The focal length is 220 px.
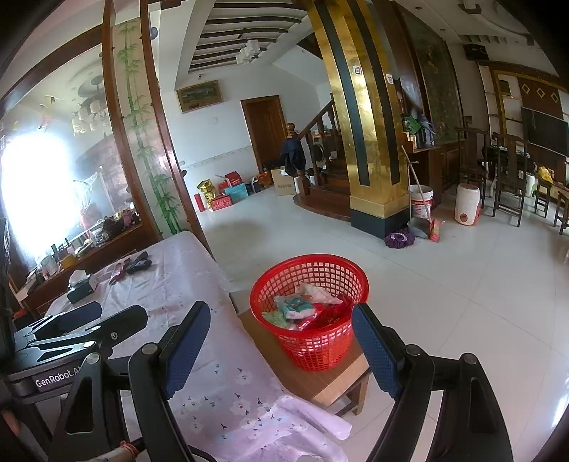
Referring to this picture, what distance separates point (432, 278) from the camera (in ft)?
4.188

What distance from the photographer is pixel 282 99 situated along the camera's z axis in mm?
4425

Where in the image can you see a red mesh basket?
(309, 320)

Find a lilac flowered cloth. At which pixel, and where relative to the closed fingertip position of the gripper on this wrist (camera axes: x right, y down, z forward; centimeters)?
[199, 284], offset (-19.7, 6.1, 37.3)

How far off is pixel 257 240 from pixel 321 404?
85.87 inches

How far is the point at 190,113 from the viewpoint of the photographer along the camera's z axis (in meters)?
3.671

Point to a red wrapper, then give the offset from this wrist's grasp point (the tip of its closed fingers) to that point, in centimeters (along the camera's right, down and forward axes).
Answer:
(119,272), offset (-61.4, 6.9, 53.8)

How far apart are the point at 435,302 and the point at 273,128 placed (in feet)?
15.939

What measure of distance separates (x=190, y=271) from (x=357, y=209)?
5.982 feet

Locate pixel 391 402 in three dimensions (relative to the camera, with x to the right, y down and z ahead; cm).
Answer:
(47.3, 66.9, 65.9)

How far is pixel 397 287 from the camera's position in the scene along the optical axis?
1320 mm

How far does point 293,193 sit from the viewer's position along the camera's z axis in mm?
3620

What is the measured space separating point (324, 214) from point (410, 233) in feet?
3.724

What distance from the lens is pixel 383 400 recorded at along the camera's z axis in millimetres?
676

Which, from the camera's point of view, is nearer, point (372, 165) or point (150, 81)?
point (150, 81)

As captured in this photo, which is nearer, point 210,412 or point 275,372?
point 210,412

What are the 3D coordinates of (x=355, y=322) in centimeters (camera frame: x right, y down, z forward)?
(4.3, 4.4, 11.3)

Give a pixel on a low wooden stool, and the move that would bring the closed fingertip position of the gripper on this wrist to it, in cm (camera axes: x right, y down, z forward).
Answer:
(317,380), offset (7.4, 23.9, 24.7)

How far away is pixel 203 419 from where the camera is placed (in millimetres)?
203

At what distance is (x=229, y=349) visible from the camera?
0.312 meters

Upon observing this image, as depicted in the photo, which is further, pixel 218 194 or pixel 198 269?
pixel 218 194
